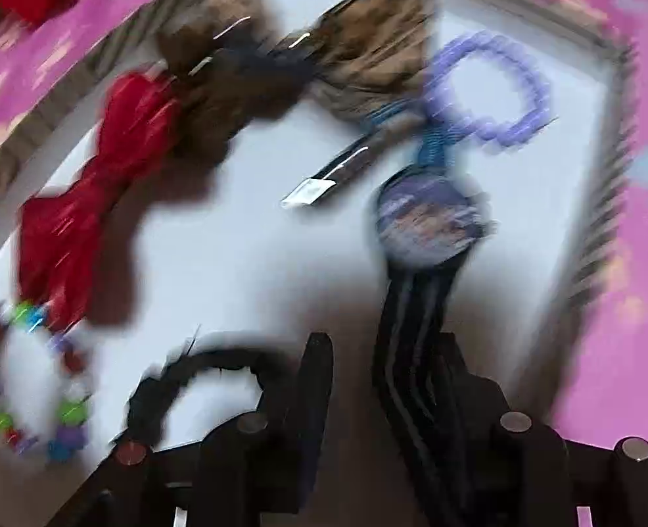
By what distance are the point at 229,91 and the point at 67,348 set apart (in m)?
0.118

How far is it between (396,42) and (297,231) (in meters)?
0.080

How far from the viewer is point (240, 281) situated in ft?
0.460

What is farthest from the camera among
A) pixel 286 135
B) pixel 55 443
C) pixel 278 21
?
pixel 278 21

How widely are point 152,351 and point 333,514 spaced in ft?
0.266

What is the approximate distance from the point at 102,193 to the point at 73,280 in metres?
0.032

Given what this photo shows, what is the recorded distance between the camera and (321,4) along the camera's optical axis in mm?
198

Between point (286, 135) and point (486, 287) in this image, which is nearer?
point (486, 287)

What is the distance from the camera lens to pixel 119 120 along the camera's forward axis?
0.129 metres

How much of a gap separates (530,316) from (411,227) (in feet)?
0.174

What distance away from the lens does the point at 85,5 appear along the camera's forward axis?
230 mm

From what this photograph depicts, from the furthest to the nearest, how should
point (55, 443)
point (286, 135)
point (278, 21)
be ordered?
point (278, 21) → point (286, 135) → point (55, 443)

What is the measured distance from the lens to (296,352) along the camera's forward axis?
0.130 metres

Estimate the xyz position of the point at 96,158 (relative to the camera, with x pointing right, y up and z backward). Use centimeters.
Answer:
(-8.5, 3.7, -12.9)

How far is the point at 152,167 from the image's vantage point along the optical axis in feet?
0.421

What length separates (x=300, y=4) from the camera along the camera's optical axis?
19.9 cm

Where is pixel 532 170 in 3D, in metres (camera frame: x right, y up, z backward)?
(0.086, 0.038, -0.148)

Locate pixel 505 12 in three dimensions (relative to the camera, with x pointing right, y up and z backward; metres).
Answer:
(0.091, 0.131, -0.166)

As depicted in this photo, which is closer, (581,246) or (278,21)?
(581,246)

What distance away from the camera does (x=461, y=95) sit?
0.541ft

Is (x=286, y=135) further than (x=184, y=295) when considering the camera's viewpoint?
Yes

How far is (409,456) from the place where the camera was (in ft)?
0.364
